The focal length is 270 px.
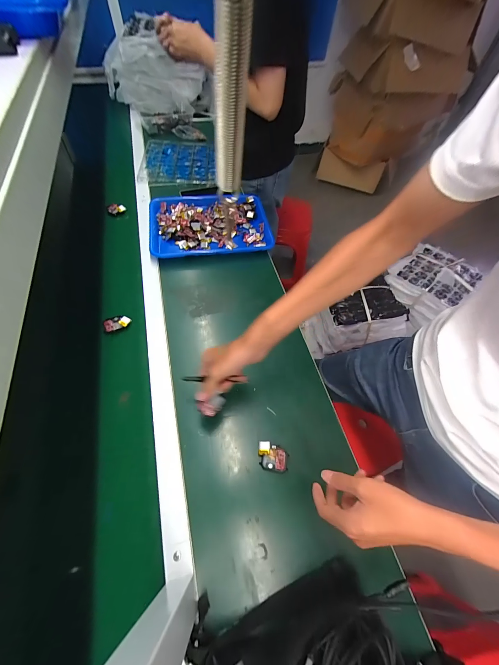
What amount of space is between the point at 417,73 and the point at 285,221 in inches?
45.58

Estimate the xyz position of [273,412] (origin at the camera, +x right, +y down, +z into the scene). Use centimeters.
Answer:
(4.5, 15.1, 51.4)

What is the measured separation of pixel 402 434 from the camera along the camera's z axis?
18.91 inches

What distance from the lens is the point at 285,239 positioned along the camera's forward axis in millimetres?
1273

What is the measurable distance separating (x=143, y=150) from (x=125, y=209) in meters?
0.337

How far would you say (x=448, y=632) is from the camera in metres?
0.626

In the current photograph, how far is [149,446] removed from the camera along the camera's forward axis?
601mm

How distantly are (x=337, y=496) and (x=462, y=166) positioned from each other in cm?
41.7

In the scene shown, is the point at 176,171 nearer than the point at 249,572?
No

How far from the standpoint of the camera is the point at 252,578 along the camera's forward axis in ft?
1.272

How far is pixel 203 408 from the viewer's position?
1.476ft

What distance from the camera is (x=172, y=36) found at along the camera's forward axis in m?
0.697

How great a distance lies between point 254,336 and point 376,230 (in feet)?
0.715

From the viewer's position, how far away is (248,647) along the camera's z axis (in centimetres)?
32.5

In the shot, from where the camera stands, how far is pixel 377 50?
1368 mm

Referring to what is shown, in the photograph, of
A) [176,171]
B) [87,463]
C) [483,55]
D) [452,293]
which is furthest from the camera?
[483,55]

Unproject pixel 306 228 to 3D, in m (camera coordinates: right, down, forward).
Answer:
(0.294, -0.540, 1.407)

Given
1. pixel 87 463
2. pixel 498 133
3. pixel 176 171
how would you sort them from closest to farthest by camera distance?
pixel 498 133 → pixel 87 463 → pixel 176 171

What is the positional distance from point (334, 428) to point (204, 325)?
1.118 ft

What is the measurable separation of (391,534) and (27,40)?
67.6 centimetres

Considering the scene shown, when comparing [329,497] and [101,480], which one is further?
[101,480]

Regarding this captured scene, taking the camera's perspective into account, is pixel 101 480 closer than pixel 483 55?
Yes

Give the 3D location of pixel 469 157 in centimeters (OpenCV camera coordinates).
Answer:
(19.8, -15.8, 24.4)
